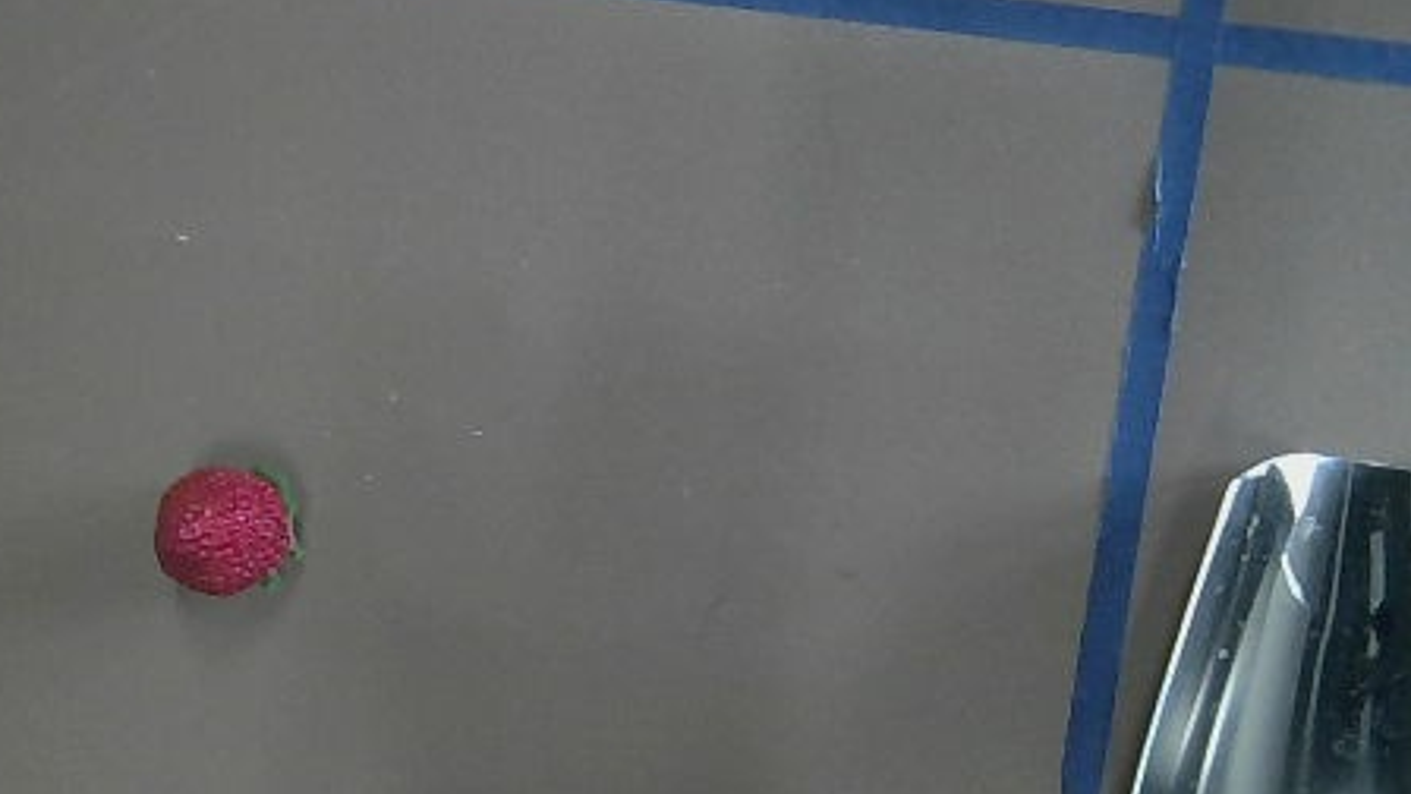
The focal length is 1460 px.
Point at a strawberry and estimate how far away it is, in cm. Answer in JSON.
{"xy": [222, 518], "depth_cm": 34.1}
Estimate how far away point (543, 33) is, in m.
0.358
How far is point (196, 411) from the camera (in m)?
0.366
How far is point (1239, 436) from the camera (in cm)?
34.2
